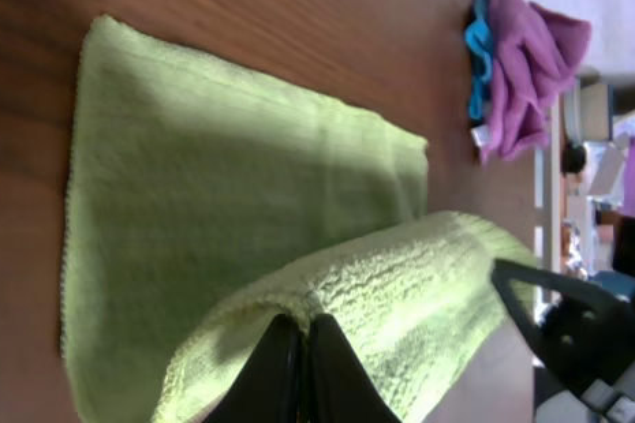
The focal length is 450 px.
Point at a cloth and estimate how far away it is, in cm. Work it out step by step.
Pixel: (540, 38)
Edge pixels: (491, 74), (573, 78)
Size in pixels = sqrt((573 - 491)**2 + (78 - 74)**2) = 82 px
Physical size ~ 9.7 cm
Depth = focal length * physical size / size in pixels = 450 * 9.7 / 82 = 53.2 cm
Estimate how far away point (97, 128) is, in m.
0.155
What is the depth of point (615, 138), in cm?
121.6
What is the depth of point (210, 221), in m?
0.198
